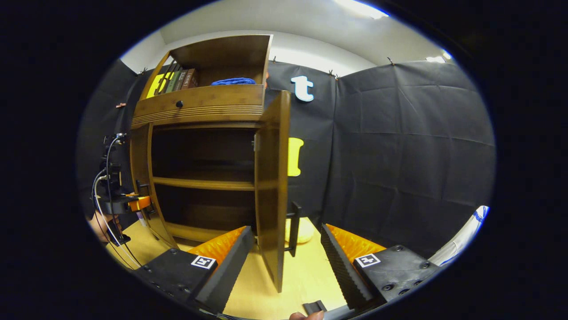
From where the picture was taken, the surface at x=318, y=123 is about 42.6 inches away.
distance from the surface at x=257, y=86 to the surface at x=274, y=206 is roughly 16.7 inches
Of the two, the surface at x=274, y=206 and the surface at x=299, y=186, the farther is the surface at x=299, y=186.
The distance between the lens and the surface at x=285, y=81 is 38.4 inches.
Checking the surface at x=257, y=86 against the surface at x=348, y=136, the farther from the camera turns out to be the surface at x=348, y=136.
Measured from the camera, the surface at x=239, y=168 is 30.4 inches away.
